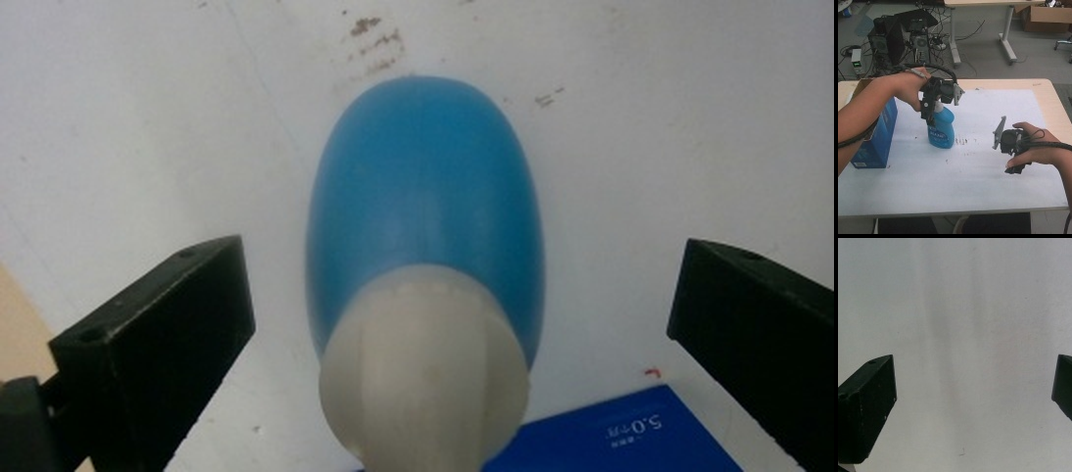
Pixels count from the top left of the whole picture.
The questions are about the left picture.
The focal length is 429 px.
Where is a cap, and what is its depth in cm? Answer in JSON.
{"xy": [423, 372], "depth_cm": 5.8}
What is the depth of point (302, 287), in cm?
26.3
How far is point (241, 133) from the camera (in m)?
0.239
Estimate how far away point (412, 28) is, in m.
0.223
